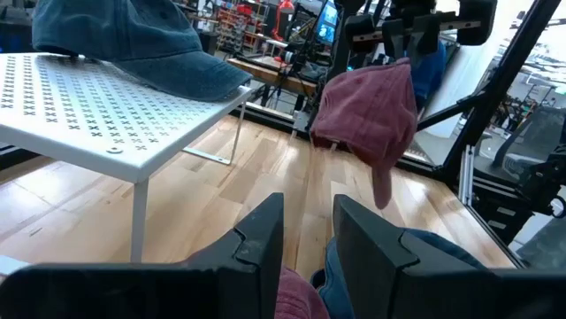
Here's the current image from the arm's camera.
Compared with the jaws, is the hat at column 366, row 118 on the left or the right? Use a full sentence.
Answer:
In the photo, the hat at column 366, row 118 is found to the right of the gripper.
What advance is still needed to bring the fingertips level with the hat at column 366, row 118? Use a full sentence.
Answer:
The forward offset of the hat at column 366, row 118 from the gripper's fingertips along the approach axis is 24.8cm.
